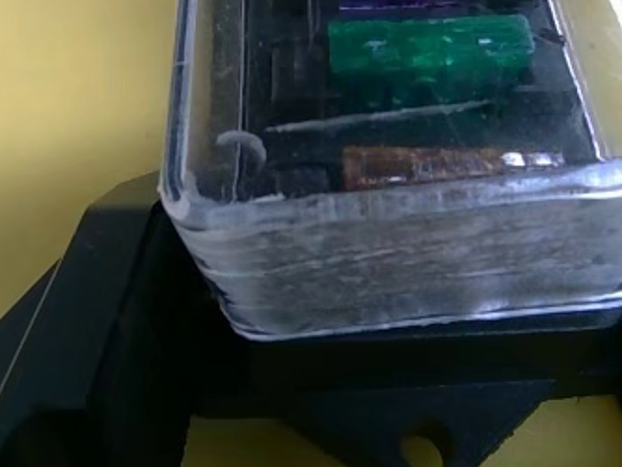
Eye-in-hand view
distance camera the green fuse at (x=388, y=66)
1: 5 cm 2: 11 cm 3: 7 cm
3
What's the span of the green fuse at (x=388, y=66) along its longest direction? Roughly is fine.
2 cm
